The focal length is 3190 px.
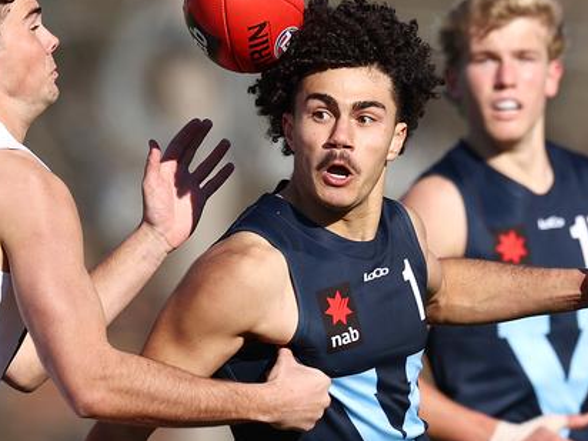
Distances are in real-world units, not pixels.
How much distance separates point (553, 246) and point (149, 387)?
13.4 feet

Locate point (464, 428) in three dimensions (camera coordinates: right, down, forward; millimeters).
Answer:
(580, 709, 10833)

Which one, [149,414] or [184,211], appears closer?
[149,414]

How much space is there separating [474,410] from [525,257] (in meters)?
0.63

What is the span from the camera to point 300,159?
8.70 m

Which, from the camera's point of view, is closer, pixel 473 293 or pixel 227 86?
pixel 473 293

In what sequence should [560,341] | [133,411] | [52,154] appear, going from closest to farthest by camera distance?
[133,411]
[560,341]
[52,154]

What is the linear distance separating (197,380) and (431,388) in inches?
124

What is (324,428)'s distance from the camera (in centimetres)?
860

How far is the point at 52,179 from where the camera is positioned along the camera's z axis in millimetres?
8008

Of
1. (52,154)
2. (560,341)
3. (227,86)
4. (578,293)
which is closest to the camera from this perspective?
(578,293)

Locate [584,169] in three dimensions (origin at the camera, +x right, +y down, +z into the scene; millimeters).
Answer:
(1104, -195, 12096)

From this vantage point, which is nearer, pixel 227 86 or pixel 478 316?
pixel 478 316

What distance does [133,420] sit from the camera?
7.90 metres

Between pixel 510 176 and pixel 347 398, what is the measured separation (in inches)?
132

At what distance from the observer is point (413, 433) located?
355 inches

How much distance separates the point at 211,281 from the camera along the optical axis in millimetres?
8160

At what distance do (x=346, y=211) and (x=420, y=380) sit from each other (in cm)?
193

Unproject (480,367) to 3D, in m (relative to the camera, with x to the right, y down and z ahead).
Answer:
(0.67, 0.53, 11.49)

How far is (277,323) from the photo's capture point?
27.3ft

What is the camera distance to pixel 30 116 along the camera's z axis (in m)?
8.65

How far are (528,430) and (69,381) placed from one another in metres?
3.40

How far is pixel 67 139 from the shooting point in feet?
111
